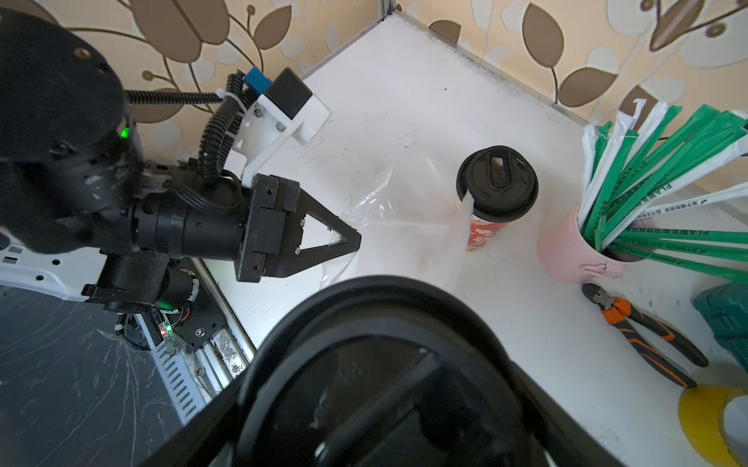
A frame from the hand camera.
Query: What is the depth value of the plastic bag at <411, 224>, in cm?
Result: 47.4
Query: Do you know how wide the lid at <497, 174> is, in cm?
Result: 8.5
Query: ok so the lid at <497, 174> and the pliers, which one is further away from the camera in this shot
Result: pliers
